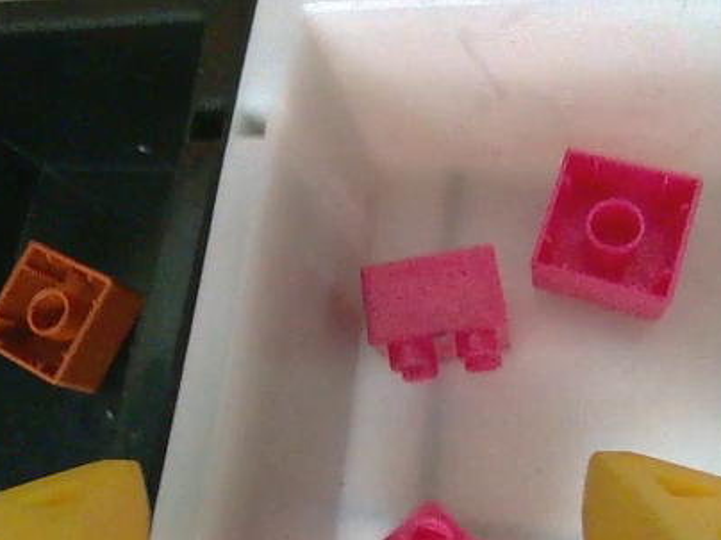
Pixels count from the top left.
Prompt: From the camera's viewpoint, on which side of the pink brick @ column 609, row 250 is the orange lego @ column 58, row 321 located: left or right?
[1] right
[2] left
Response: 2

Prompt: Looking at a see-through print of this image from the printed side, is the orange lego @ column 58, row 321 to the left or right of the pink brick @ column 609, row 250?
[1] left
[2] right
Response: 1

